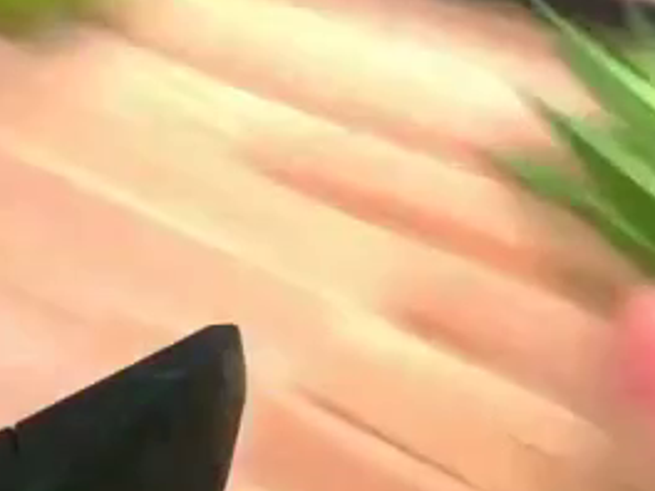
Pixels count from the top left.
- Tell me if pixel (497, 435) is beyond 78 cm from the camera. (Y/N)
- N.
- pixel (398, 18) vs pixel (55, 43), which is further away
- Pixel (55, 43) is further away.
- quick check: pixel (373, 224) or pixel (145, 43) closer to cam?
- The nearer one is pixel (373, 224).
